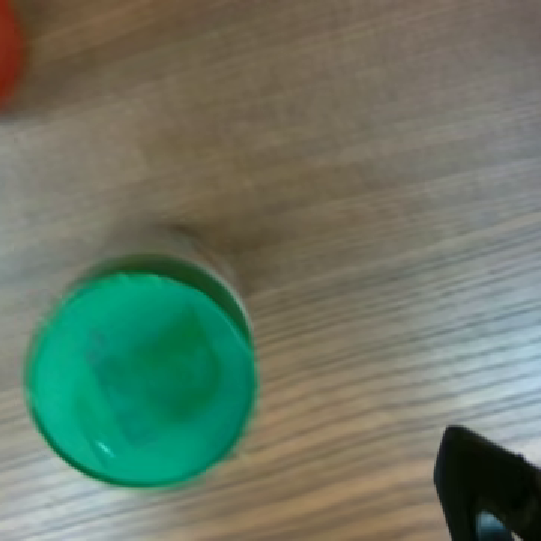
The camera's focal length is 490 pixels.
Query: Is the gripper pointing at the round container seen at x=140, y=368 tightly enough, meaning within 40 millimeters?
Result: yes
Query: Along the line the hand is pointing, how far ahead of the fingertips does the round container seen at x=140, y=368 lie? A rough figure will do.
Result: 0.03 meters
